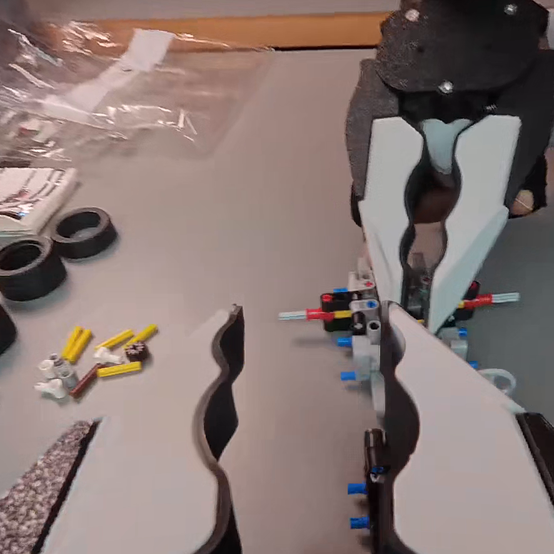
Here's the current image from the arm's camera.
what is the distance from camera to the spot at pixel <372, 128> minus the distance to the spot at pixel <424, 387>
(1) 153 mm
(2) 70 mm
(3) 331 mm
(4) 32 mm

(1) 153 mm

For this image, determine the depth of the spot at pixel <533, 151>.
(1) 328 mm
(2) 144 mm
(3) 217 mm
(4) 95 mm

(3) 217 mm

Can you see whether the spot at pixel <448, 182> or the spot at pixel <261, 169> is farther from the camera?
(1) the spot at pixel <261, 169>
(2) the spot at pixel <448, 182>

(1) the spot at pixel <261, 169>

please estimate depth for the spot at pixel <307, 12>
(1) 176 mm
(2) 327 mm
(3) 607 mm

(3) 607 mm

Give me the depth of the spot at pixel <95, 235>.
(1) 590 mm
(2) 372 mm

(2) 372 mm

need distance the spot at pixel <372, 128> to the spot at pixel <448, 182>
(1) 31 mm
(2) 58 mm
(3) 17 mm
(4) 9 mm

(2) 58 mm

